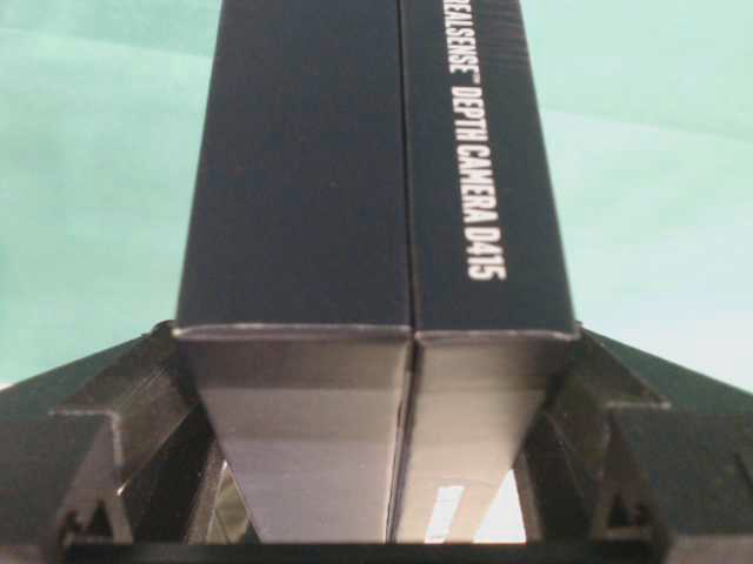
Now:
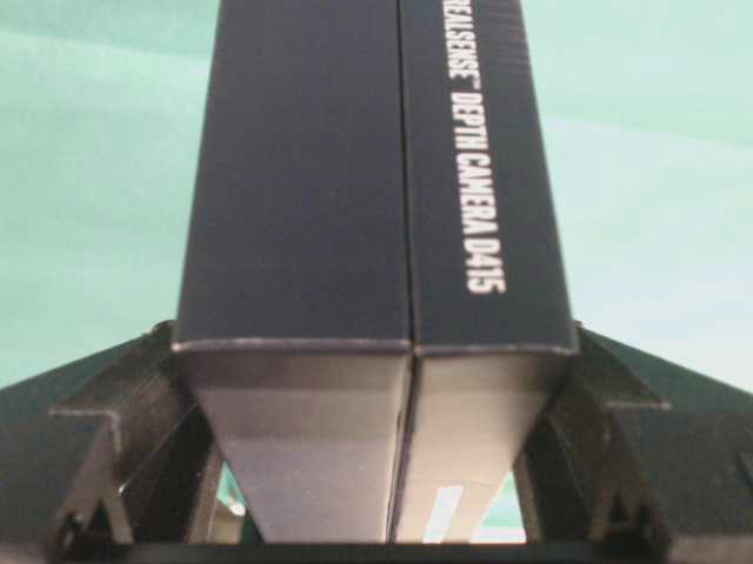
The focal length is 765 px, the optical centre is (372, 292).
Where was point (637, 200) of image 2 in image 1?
[585, 178]
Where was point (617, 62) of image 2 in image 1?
[561, 70]
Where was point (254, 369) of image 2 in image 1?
moved
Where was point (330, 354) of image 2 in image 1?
moved
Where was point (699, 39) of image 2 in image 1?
[623, 52]
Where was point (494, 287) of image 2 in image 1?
moved
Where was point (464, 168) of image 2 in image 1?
moved
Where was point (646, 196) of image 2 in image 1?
[592, 175]
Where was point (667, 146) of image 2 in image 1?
[605, 134]
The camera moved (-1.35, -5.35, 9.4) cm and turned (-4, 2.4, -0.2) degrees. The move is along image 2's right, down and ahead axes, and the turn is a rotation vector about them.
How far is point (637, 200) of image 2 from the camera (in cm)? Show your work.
Same point in image 1: (585, 178)
Lens distortion: small
Without the rotation = (585, 178) rotated by (4, -2.4, 0.2) degrees = (554, 125)
Shift in x = 554 − 637 = -83 px
Pixels from centre = 554 − 372 = 182 px
Depth = (focal length × move right − pixels from centre × move ahead) ÷ shift = (765 × (-1.35) − 182 × 9.4) ÷ (-83) = (-1032.75 − 1710.8) ÷ (-83) = -2743.55 ÷ (-83) = 33.1 cm
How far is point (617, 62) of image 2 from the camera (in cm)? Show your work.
Same point in image 1: (561, 70)
Lens distortion: small
Without the rotation = (561, 70) rotated by (4, -2.4, 0.2) degrees = (532, 14)
Shift in x = 532 − 617 = -85 px
Pixels from centre = 532 − 372 = 160 px
Depth = (focal length × move right − pixels from centre × move ahead) ÷ shift = (765 × (-1.35) − 160 × 9.4) ÷ (-85) = (-1032.75 − 1504) ÷ (-85) = -2536.75 ÷ (-85) = 29.8 cm
